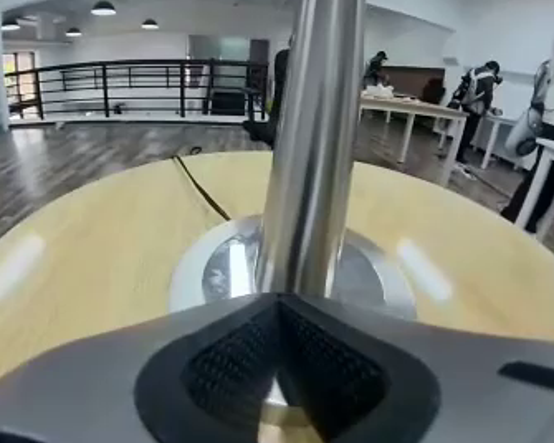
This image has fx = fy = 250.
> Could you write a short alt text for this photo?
A shiny metal post rises from a round base on a light wooden table in a large room with people working behind it.
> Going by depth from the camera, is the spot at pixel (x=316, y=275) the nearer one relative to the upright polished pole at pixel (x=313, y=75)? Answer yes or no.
No
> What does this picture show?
A gripper's view of a pale wood tabletop with a silver column standing on it, with a black railing, white tables and several people in the room beyond.
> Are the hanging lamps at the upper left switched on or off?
Switched on
